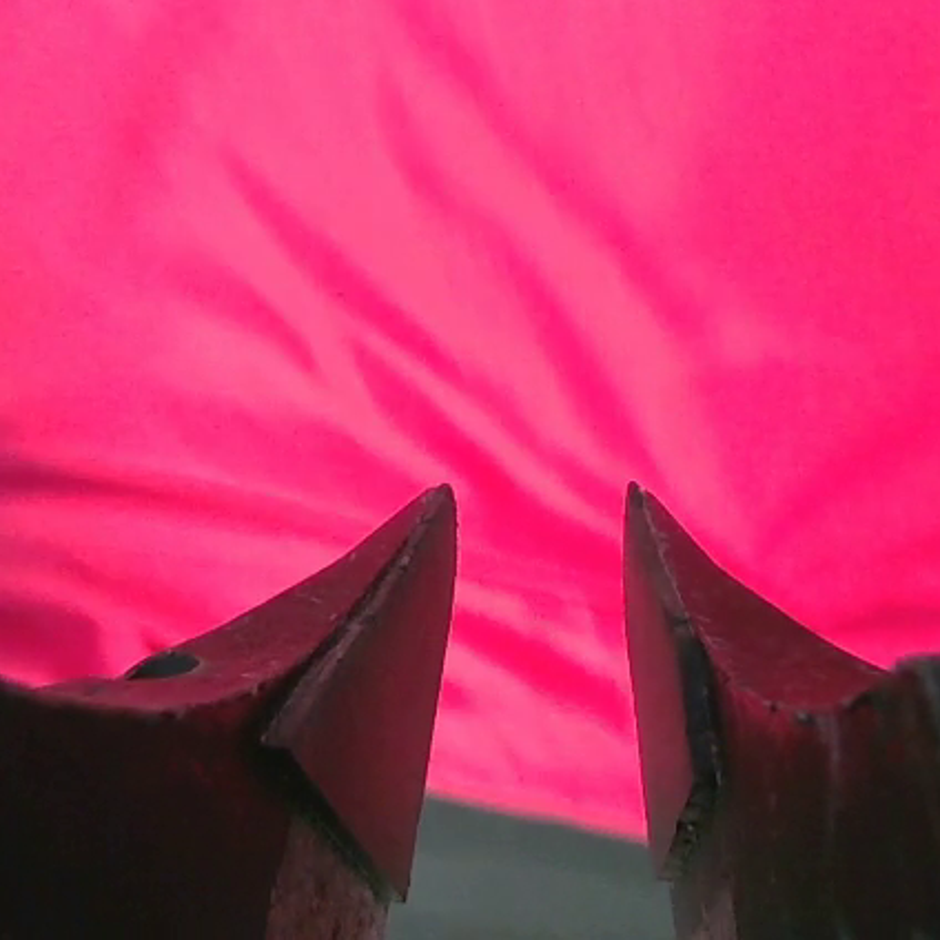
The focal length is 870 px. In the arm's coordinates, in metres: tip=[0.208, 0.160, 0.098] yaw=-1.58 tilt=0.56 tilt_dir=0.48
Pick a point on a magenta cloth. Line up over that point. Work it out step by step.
Magenta cloth: at (819, 207)
Where the gripper would land: (644, 352)
Error right in the image ≈ 0.040 m
Error up in the image ≈ 0.038 m
Image right, in the arm's axes = (cos(yaw), sin(yaw)) = (cos(-1.58), sin(-1.58)) = (-0.009, -1.000)
Image up, in the arm's axes = (-sin(yaw), cos(yaw)) = (1.000, -0.009)
Move = error right * image right + error up * image up = 0.040 * (-0.009, -1.000) + 0.038 * (1.000, -0.009) = (0.038, -0.040) m
Target = tip + move = (0.208, 0.160) + (0.038, -0.040) = (0.246, 0.120) m
Distance to move = sqrt(0.038^2 + (-0.040)^2) = 0.055 m
Lined up before moving (within 0.02 m)? 0.055 >= 0.02, so no
